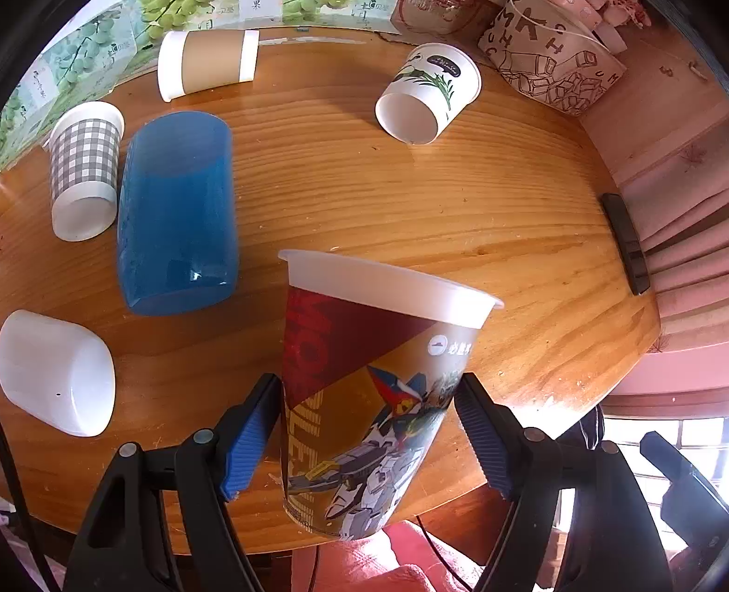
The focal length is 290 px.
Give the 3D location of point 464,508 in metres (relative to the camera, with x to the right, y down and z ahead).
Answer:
(0.398, 0.836, 0.848)

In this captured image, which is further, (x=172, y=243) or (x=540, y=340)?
(x=540, y=340)

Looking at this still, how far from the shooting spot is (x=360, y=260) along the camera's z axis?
7.5cm

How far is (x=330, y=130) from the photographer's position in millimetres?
196

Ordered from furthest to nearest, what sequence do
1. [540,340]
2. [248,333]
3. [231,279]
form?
[540,340]
[248,333]
[231,279]

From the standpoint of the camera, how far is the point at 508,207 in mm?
219

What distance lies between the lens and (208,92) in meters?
0.182

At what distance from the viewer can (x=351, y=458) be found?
0.080m

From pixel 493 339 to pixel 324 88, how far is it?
0.255m

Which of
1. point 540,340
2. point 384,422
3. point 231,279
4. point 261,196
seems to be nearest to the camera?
point 384,422

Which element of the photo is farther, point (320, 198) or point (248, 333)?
point (320, 198)

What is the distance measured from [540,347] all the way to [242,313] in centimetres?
21.6

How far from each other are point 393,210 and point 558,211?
19.3 cm

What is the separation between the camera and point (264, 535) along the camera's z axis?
0.398ft

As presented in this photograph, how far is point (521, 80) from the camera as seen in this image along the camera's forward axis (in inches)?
10.79

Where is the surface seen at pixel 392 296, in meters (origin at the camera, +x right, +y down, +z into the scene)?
(0.007, 0.000, 0.074)

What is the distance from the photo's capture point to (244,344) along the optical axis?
14.9 centimetres

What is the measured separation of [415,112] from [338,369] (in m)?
0.187

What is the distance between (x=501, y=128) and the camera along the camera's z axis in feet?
0.827

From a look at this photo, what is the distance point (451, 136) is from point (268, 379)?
24.7cm

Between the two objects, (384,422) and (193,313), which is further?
(193,313)

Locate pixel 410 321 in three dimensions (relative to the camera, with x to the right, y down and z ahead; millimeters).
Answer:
(12, 7, 75)

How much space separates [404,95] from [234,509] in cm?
29.1
